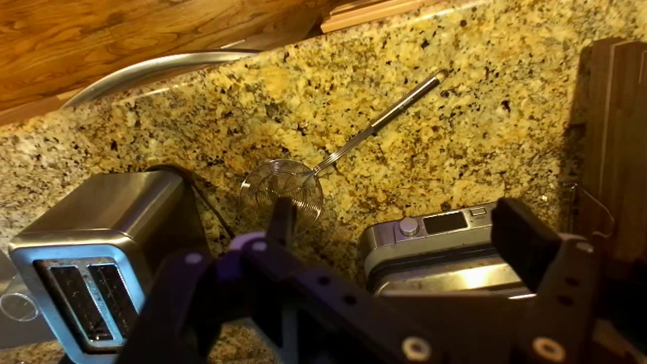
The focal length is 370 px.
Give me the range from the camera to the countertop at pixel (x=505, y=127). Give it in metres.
That's 0.589 m.
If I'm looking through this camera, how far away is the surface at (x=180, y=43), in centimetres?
The camera is 147.3 cm from the surface at (x=180, y=43).
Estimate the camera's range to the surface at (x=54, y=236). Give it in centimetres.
49.3 cm.
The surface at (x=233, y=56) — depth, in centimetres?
Roughly 63.3 cm.
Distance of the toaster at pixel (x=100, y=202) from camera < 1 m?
yes
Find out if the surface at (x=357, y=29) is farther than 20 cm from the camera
yes
